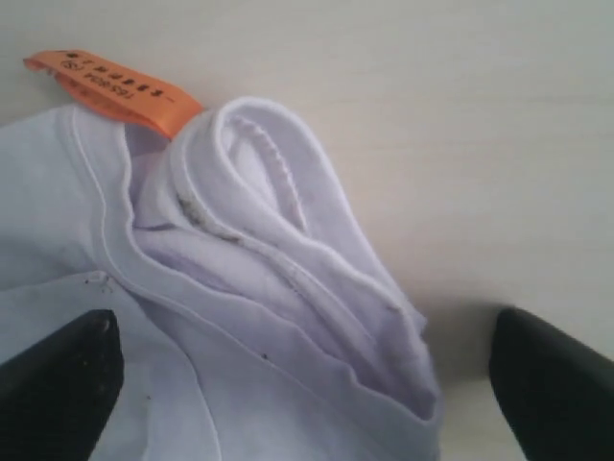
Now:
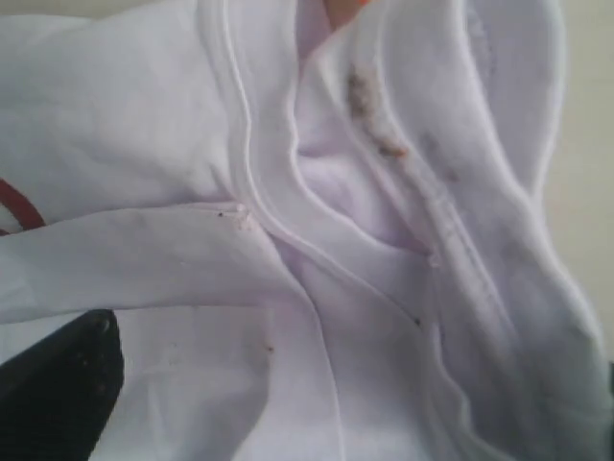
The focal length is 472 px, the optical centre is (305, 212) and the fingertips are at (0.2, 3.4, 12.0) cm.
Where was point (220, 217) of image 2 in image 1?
[86, 284]
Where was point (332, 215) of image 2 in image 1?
[168, 271]
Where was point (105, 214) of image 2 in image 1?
[6, 293]
